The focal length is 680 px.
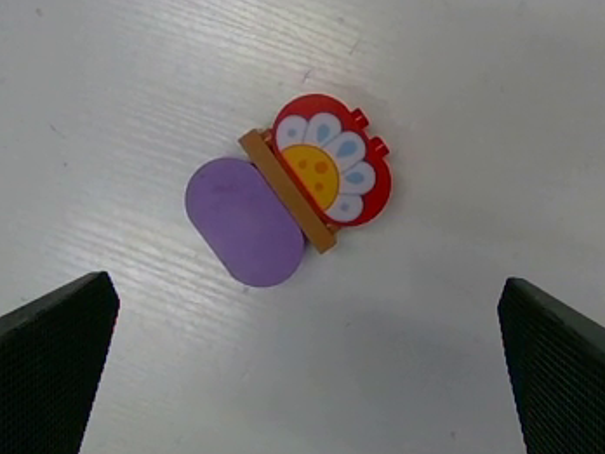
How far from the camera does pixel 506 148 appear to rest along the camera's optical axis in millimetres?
329

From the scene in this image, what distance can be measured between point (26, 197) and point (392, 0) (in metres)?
0.204

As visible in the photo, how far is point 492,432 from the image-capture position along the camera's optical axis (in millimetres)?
350

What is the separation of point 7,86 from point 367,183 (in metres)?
0.184

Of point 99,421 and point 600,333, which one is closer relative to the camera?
point 600,333

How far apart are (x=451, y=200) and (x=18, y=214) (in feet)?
0.709

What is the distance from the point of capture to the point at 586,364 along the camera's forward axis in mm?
98

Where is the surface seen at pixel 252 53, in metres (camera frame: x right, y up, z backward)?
(-0.024, 0.084, -0.328)

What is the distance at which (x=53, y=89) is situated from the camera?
1.101 feet

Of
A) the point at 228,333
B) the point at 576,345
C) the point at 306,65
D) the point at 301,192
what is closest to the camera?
the point at 576,345

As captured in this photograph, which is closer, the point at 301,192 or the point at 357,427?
the point at 301,192

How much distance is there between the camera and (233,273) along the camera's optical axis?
312 mm

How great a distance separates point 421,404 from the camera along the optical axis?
0.349 meters

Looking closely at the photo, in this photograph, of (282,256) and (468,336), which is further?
(468,336)

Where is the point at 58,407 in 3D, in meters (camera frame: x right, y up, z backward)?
(-0.043, -0.032, -0.123)

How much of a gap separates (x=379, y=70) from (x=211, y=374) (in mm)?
175

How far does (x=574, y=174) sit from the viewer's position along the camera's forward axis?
32.9 centimetres

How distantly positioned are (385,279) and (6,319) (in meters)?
0.245

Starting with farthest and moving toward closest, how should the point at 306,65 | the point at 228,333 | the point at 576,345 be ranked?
1. the point at 228,333
2. the point at 306,65
3. the point at 576,345

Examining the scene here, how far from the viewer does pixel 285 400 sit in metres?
0.353

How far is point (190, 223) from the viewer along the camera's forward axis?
342 millimetres

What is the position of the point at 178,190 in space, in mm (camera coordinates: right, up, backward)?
(-61, 18, -340)

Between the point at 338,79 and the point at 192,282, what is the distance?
12.4cm
